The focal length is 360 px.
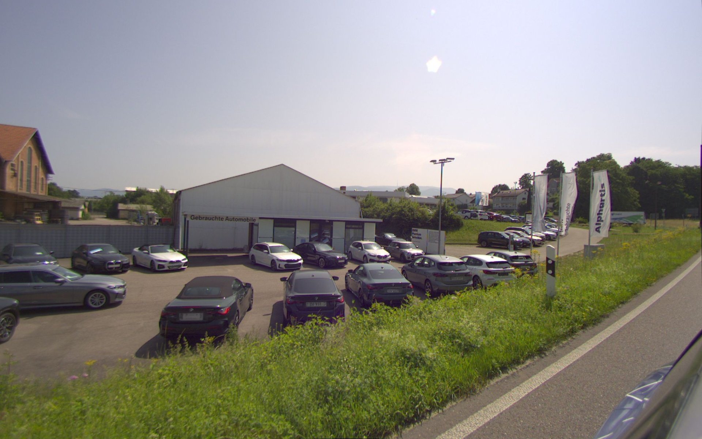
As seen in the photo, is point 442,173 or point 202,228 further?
point 202,228

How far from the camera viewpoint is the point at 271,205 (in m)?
33.6

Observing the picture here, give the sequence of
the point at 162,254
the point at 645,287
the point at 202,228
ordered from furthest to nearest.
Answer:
the point at 202,228 → the point at 162,254 → the point at 645,287

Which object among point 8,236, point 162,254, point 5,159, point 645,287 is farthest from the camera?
point 5,159

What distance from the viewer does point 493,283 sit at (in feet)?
52.0

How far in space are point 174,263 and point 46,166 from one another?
60906 mm

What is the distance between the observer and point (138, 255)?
71.7 feet

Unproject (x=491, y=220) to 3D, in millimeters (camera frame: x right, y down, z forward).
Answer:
(20318, 640, 50767)

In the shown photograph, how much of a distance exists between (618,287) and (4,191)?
63.8 metres

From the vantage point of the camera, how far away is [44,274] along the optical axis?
12892 mm

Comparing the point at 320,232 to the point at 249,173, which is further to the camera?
the point at 249,173

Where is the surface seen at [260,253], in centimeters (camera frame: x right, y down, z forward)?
(-544, 234, 2297)

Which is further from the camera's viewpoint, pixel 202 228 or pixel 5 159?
pixel 5 159

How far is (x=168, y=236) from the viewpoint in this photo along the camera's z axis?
29512mm

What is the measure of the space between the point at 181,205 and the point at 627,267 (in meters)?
29.6

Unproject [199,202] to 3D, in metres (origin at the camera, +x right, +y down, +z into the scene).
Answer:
(-12.45, -1.05, 30.83)

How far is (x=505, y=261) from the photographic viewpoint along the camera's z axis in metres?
16.4

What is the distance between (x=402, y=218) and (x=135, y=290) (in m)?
36.4

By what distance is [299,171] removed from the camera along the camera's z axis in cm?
3476

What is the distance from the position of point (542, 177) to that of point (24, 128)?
230 feet

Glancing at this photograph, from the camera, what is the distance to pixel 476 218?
160 feet

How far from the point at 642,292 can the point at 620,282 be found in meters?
0.43

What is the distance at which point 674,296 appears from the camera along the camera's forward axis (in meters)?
6.97
